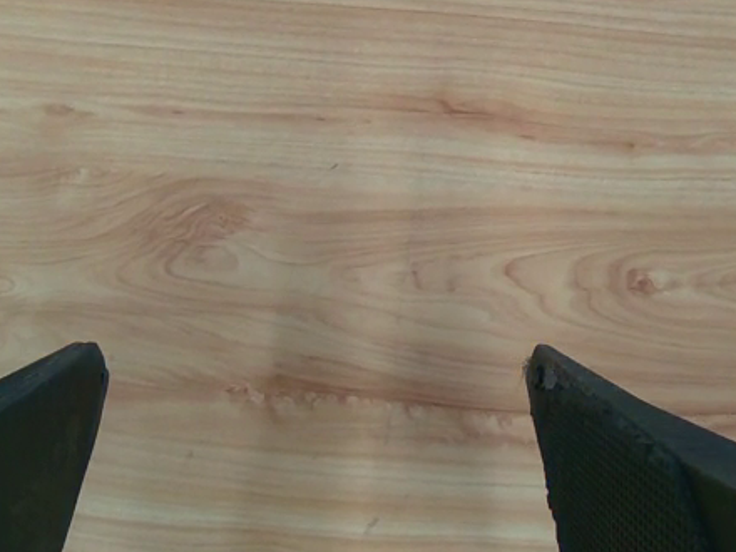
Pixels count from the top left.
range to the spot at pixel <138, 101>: 259 mm
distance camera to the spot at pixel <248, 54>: 268 mm
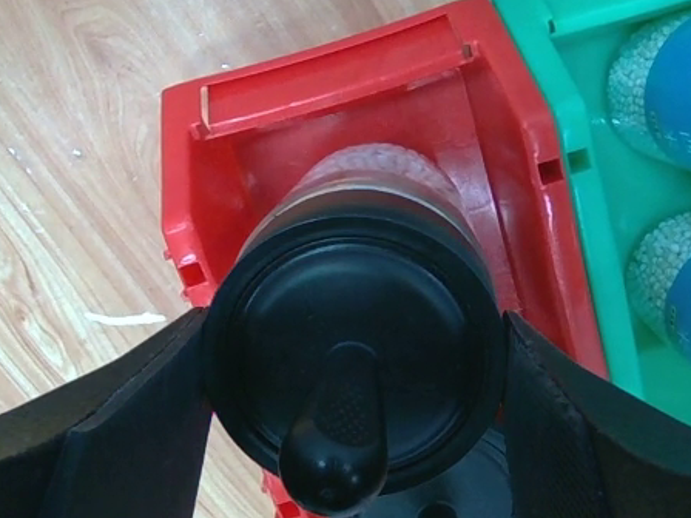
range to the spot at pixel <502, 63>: 204 mm
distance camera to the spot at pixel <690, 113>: 195 mm
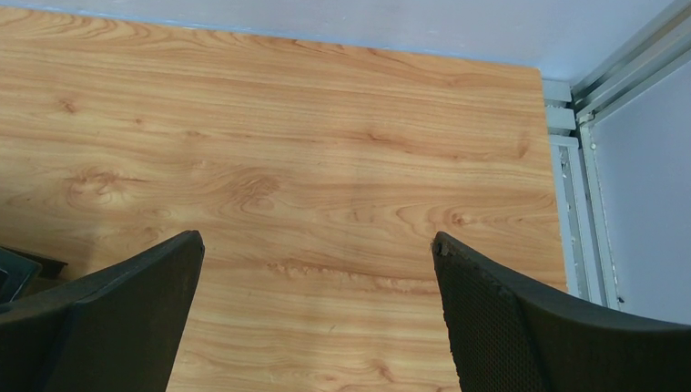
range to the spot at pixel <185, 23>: 330 mm
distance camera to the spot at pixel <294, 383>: 257 mm
